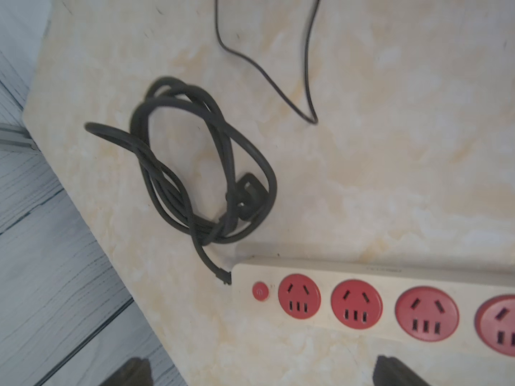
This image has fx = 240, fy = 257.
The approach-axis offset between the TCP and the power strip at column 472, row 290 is 5.7 centimetres.
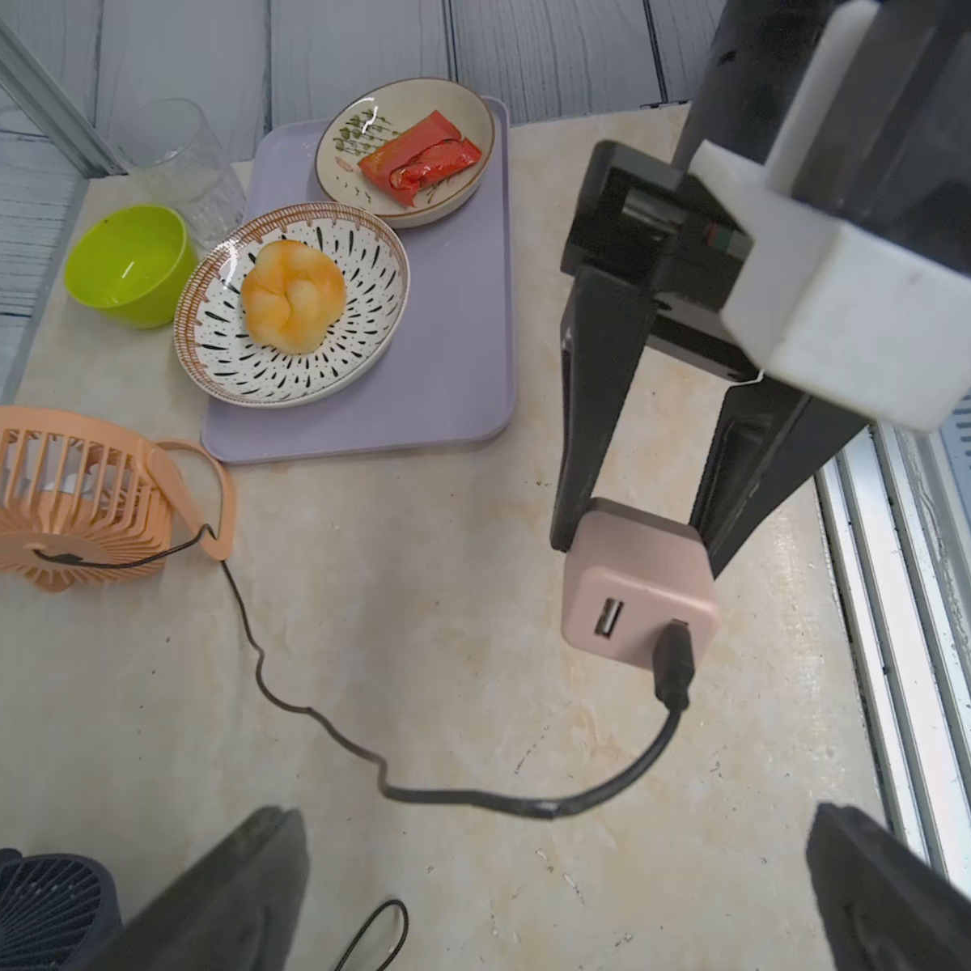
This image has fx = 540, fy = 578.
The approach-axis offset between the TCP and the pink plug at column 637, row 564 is 6.2 centimetres.
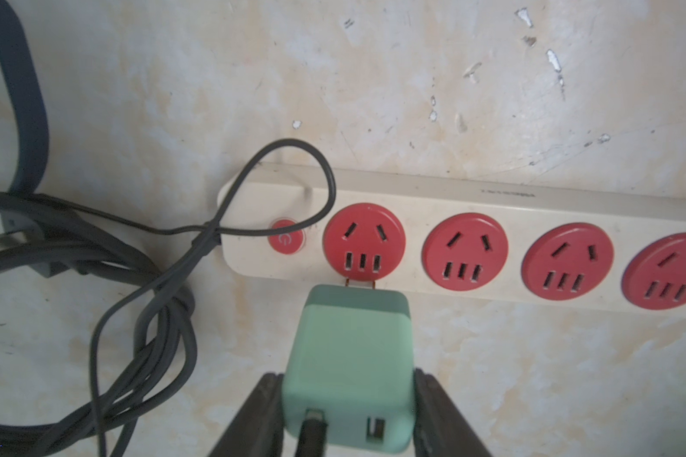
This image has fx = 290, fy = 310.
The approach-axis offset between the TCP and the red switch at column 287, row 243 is 5.0 centimetres.
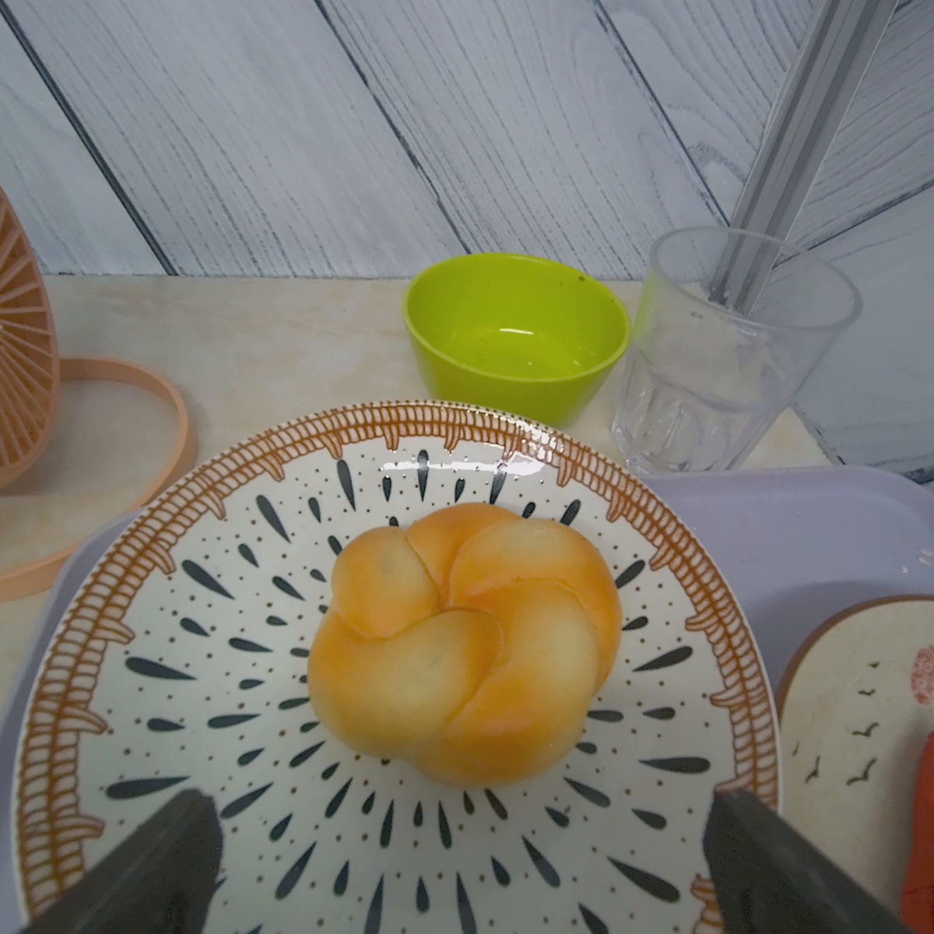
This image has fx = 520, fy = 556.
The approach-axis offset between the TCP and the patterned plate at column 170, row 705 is 5.1 centimetres.
